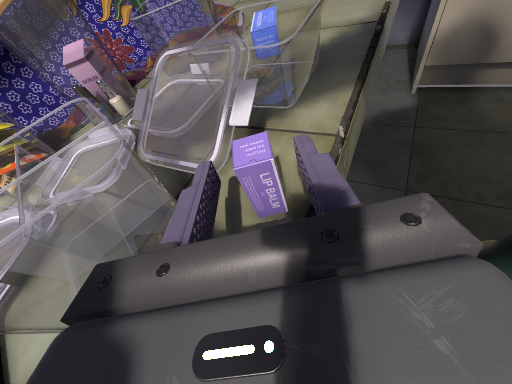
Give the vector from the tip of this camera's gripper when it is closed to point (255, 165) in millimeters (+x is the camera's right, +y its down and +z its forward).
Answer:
(0, 5, -18)

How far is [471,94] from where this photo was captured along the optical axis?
3.590 ft

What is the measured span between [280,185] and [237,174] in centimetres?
3.3

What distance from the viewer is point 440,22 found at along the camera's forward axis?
0.939 meters

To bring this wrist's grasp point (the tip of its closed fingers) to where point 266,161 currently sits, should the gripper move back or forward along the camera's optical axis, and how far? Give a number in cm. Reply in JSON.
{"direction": "back", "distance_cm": 2.0}

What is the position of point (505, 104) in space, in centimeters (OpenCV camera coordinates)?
(116.6, -40.9, 100.7)

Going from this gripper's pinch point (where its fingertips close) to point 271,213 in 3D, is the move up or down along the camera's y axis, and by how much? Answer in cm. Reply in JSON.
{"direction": "down", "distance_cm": 4.0}

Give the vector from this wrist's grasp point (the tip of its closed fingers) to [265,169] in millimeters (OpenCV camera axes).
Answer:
(7, 7, -15)

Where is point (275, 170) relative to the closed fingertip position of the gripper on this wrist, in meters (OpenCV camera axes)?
(0.013, 0.008, -0.013)

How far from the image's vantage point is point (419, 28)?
4.626 ft

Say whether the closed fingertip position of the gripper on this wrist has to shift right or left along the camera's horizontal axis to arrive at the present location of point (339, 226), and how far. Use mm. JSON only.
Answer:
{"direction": "right", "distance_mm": 24}

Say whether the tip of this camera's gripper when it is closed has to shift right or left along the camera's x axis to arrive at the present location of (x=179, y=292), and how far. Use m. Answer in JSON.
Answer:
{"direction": "left", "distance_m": 0.020}

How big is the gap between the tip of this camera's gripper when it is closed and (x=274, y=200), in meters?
0.035

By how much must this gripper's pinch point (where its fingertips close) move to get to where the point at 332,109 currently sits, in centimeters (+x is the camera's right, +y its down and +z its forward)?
(8.6, -7.0, 8.8)

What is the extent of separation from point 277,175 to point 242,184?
0.024m

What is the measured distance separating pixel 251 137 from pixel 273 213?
66 mm

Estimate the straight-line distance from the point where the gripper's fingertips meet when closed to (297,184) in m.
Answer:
0.059

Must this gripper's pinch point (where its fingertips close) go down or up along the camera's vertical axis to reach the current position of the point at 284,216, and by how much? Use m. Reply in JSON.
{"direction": "down", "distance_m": 0.042}

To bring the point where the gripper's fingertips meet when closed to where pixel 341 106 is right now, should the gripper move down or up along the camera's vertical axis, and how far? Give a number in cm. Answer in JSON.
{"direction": "up", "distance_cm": 7.3}

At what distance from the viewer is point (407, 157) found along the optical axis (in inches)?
38.68
